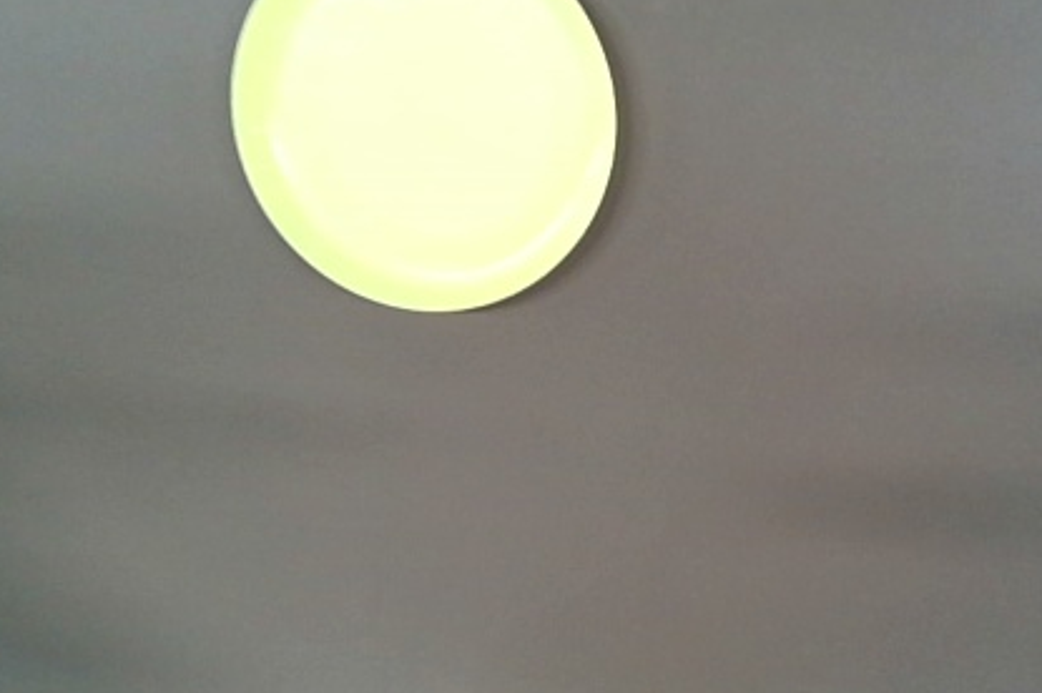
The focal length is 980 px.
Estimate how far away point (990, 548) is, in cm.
54.1
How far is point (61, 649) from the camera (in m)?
0.59
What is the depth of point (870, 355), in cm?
50.8
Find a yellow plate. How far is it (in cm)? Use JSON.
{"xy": [420, 89], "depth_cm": 47.0}
